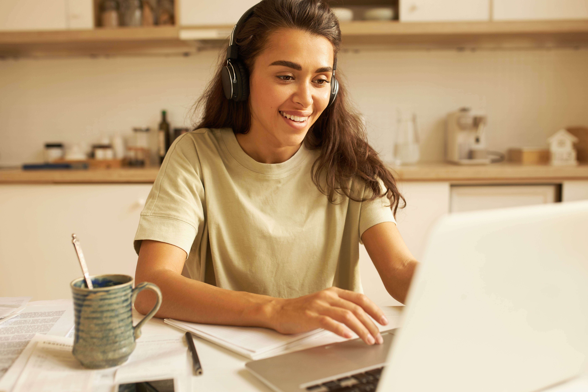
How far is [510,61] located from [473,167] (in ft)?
3.04

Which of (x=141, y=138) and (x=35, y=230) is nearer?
(x=35, y=230)

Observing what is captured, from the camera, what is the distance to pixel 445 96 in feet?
9.23

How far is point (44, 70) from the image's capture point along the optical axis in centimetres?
283

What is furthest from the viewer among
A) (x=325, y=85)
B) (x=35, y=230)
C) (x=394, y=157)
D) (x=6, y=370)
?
(x=394, y=157)

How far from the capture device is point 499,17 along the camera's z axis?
236cm

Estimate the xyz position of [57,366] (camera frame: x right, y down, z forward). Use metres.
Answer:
(-0.31, 0.23, 0.63)

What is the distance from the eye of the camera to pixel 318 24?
1.13 m

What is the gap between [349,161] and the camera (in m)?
1.24

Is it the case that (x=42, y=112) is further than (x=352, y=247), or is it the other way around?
(x=42, y=112)

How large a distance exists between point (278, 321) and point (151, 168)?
1.87 metres

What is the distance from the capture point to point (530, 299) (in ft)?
1.56

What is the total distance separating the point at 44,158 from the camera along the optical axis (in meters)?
2.82

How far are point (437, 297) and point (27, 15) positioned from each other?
268 centimetres

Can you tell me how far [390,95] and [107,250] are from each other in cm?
177

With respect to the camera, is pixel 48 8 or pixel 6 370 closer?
pixel 6 370

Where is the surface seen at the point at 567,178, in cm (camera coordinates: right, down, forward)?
(128, -8, 224)

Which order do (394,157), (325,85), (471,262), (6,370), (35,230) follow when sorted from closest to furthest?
1. (471,262)
2. (6,370)
3. (325,85)
4. (35,230)
5. (394,157)

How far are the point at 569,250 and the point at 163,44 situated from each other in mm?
2556

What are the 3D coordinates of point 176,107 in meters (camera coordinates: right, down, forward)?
(-0.70, -0.52, 2.84)

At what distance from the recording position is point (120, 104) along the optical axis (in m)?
2.84

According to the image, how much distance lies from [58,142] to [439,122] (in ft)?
7.45

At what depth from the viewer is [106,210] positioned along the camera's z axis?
2.28m
